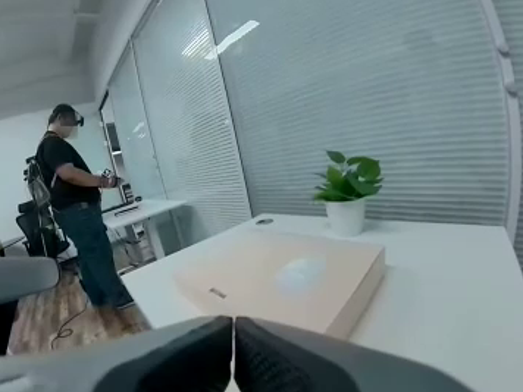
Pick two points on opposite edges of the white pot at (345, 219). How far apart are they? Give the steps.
True size ≈ 9.1 cm
Edge pixels: (327, 220), (364, 217)
Size in the image = √((364 − 327)² + (220 − 217)²) = 37 px
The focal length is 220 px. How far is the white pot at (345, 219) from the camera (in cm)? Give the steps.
Depth = focal length × true size ÷ size in the image = 220 × 9.1 ÷ 37 = 54.1 cm
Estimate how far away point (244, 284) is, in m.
0.32
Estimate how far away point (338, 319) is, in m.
0.22
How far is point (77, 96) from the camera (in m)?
3.03
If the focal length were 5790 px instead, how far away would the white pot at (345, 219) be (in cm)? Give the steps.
Depth = focal length × true size ÷ size in the image = 5790 × 9.1 ÷ 37 = 1424.0 cm
